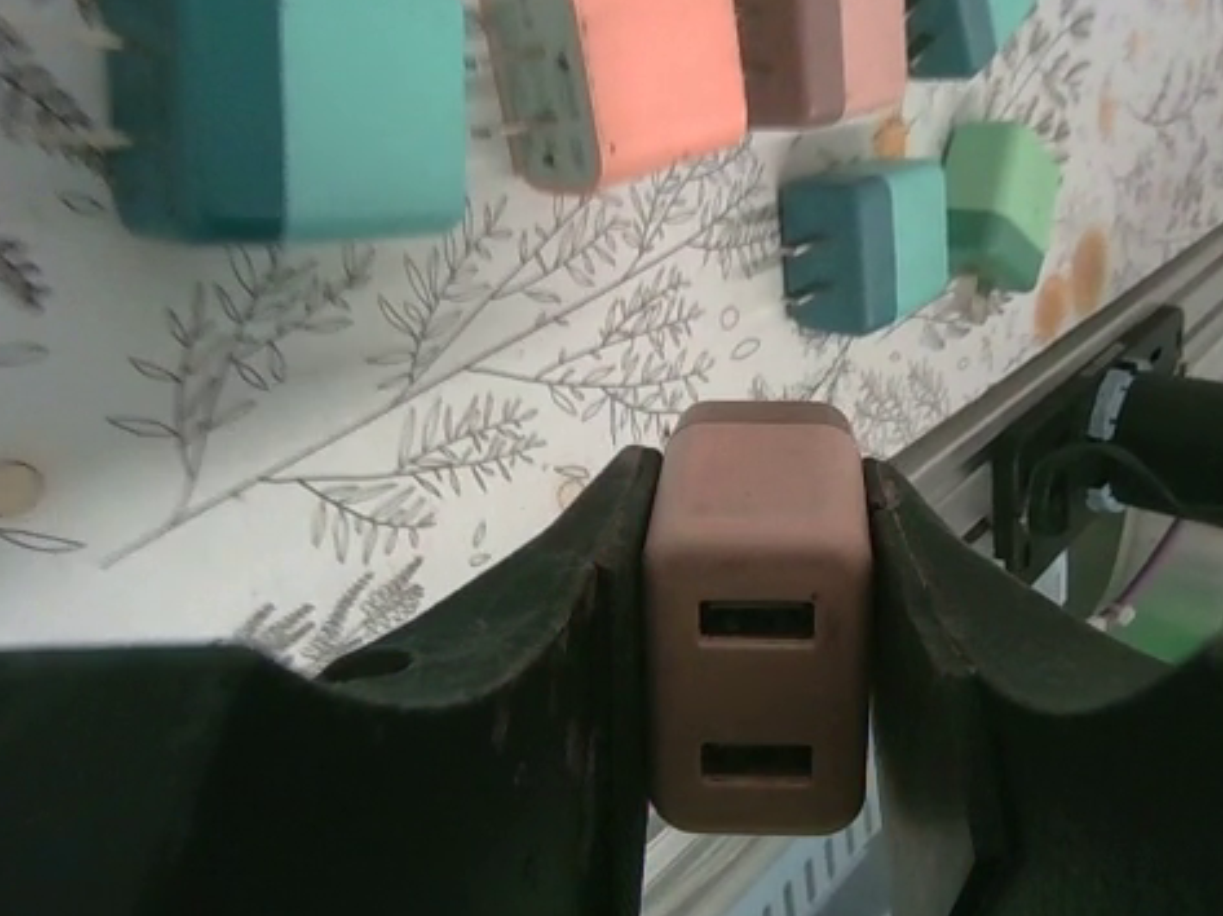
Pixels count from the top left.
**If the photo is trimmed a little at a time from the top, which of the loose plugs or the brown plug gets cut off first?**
The loose plugs

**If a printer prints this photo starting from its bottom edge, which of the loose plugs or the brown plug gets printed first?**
The brown plug

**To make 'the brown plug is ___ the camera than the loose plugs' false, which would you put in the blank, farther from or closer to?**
Farther from

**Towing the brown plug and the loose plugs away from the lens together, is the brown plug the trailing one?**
Yes

